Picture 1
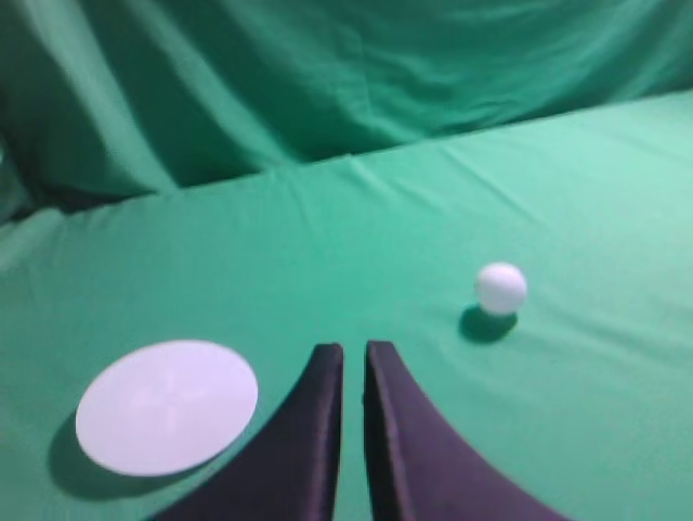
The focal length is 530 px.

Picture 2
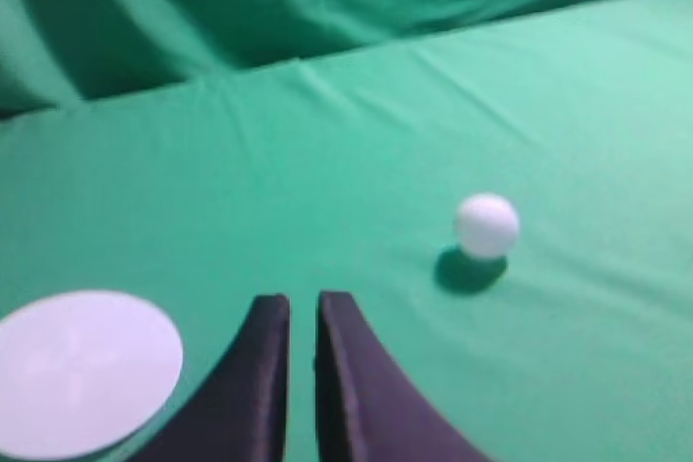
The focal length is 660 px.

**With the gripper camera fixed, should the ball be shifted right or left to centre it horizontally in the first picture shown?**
left

